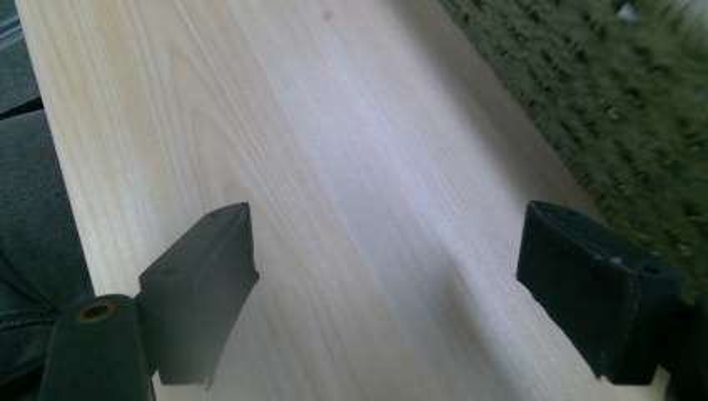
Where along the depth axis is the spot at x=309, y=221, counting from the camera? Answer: Roughly 0.155 m
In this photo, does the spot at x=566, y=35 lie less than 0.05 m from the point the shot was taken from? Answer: No
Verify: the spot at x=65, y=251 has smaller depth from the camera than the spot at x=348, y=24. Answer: No
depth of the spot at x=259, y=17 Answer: Roughly 0.188 m
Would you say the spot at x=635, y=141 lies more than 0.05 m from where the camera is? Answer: Yes
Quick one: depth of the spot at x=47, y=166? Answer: Roughly 0.261 m
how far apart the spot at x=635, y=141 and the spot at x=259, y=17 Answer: Roughly 0.175 m
